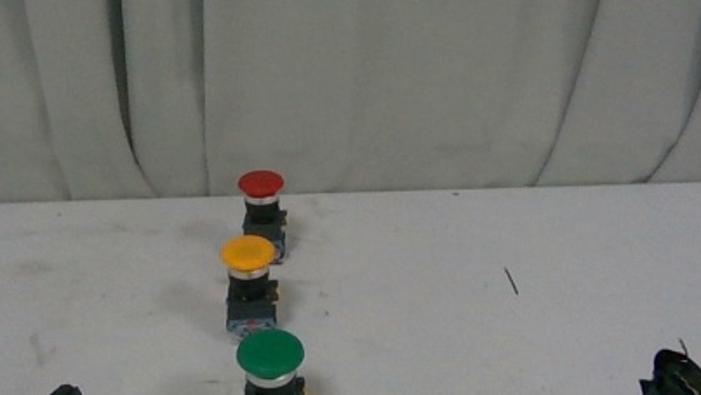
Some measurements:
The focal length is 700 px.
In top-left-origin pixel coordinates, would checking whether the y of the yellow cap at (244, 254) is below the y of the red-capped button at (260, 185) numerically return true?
no
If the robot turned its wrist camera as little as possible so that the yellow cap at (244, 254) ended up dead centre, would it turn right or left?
left
